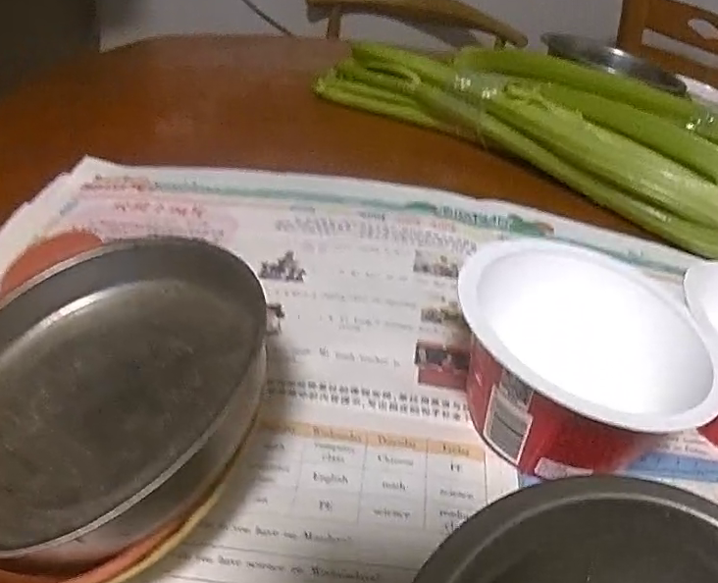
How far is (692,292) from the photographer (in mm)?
239

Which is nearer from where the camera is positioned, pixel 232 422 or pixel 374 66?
pixel 232 422

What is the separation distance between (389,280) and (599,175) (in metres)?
0.199

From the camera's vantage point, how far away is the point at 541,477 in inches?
8.19

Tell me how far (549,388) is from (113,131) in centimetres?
41.3

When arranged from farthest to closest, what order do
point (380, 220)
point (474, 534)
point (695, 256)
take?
1. point (695, 256)
2. point (380, 220)
3. point (474, 534)

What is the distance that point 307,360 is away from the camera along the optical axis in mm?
253

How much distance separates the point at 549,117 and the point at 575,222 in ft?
0.297

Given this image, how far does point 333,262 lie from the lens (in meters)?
0.312

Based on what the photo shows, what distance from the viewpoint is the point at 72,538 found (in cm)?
13.1

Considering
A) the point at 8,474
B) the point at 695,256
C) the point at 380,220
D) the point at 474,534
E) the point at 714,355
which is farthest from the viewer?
the point at 695,256

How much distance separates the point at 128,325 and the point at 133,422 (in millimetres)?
51

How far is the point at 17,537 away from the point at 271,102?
426mm

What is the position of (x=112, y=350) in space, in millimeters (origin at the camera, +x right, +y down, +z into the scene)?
(-94, 17, 216)

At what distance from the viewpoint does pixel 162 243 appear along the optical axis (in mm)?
236

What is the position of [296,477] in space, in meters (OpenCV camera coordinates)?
(-0.023, 0.064, 0.204)

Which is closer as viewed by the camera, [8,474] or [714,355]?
[8,474]

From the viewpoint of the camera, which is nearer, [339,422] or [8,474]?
[8,474]

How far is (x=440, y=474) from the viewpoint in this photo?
20.8cm

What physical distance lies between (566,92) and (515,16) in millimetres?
1036

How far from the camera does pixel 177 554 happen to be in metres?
0.177

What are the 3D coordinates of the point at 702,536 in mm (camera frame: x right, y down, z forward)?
(105, 72, 152)

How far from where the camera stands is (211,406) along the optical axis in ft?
0.624
